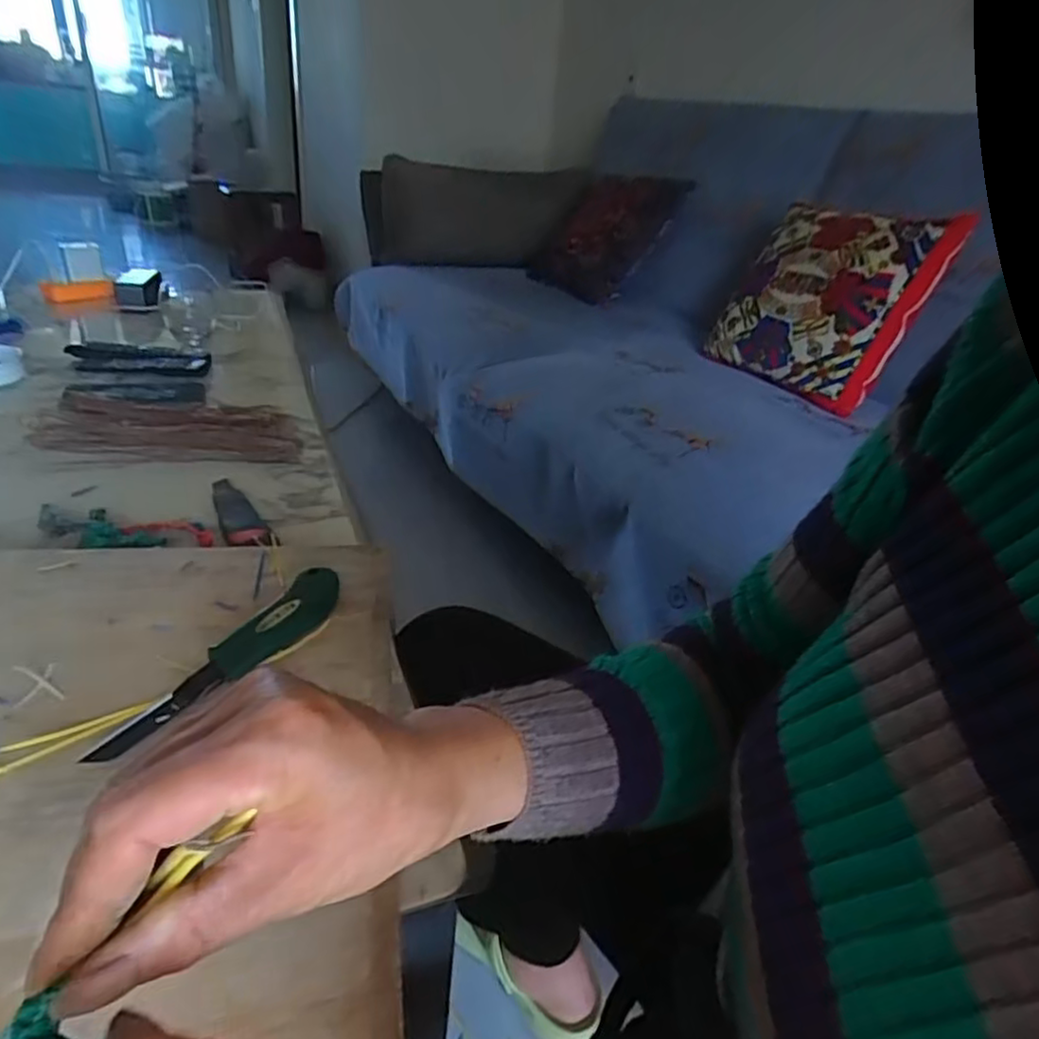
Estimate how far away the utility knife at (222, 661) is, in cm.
43.9
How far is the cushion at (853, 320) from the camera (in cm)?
124.2
